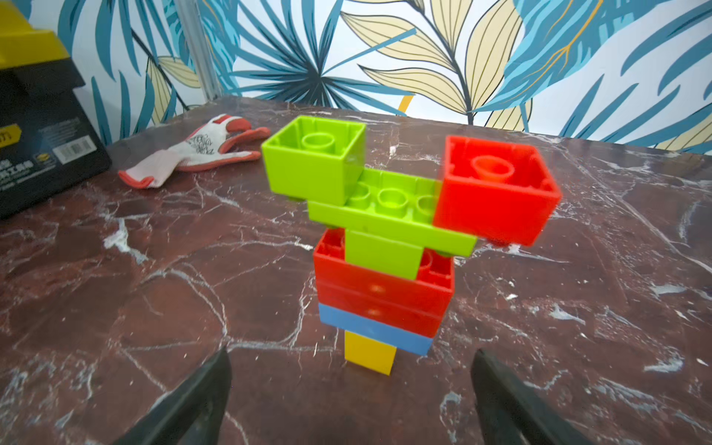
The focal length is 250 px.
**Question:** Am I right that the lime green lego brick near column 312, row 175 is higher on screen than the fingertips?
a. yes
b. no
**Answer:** a. yes

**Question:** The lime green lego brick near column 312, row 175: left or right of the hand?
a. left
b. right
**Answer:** a. left

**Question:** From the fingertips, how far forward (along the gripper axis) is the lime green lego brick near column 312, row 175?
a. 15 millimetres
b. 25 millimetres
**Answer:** b. 25 millimetres

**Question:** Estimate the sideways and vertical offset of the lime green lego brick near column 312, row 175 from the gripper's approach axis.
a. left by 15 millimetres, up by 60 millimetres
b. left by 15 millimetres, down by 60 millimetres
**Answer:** a. left by 15 millimetres, up by 60 millimetres

